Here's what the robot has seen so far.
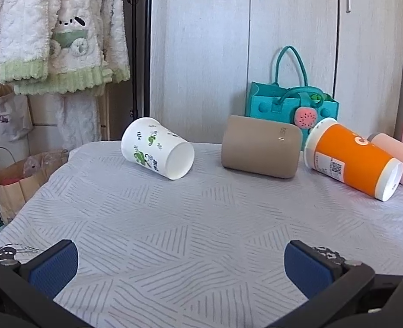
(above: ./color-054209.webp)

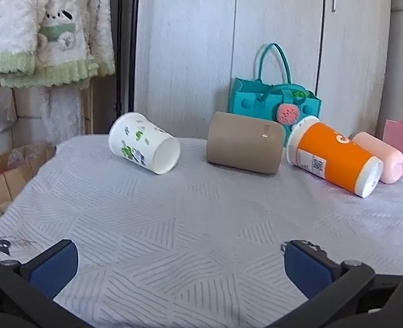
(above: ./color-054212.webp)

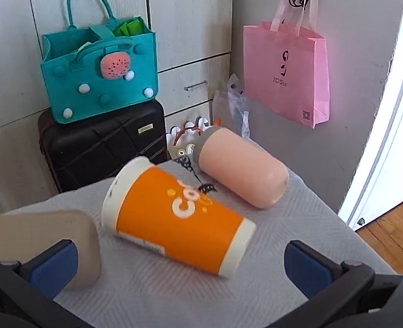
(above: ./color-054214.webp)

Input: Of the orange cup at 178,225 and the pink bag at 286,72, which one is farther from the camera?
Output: the pink bag
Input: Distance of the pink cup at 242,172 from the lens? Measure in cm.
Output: 36.2cm
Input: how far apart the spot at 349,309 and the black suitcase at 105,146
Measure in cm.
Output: 83.0cm
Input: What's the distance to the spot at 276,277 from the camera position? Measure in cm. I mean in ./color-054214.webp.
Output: 31.0cm
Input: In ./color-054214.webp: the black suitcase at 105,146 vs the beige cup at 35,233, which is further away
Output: the black suitcase
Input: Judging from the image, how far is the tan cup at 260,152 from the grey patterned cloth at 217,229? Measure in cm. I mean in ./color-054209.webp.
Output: 15.2cm
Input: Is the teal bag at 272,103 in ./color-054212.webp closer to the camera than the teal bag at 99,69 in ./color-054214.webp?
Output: no
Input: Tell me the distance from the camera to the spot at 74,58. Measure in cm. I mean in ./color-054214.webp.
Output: 67.5cm
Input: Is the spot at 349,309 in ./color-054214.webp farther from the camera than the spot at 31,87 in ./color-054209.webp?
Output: no
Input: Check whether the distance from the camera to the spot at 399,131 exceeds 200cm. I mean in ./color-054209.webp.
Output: no
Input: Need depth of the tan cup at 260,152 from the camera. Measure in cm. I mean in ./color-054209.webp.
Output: 42.3cm
